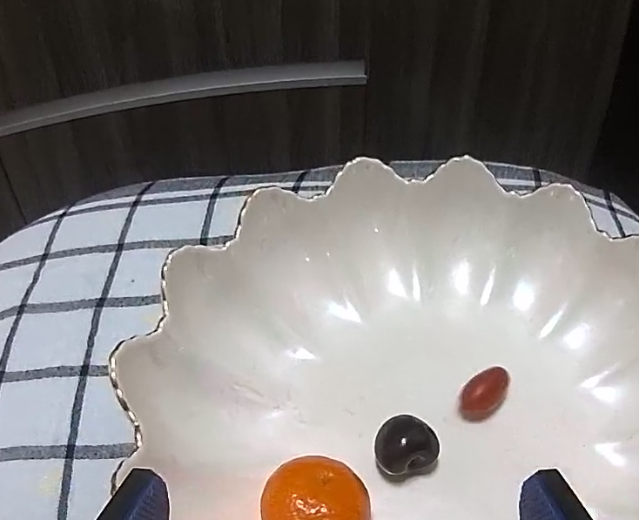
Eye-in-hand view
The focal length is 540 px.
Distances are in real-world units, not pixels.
straight-line distance the spot at pixel (301, 406) to the spot at pixel (445, 220)	136 mm
straight-line distance the spot at pixel (279, 495) to the spot at pixel (467, 133)	762 mm
straight-line distance the spot at pixel (330, 284) to the spot at pixel (299, 417)	79 mm
viewer distance to the spot at pixel (330, 284)	298 mm
nearest pick (the spot at pixel (301, 406), the spot at pixel (467, 133))	the spot at pixel (301, 406)
farther target (the spot at pixel (279, 495), the spot at pixel (445, 220))	the spot at pixel (445, 220)
the spot at pixel (299, 417) range from camera	253 mm
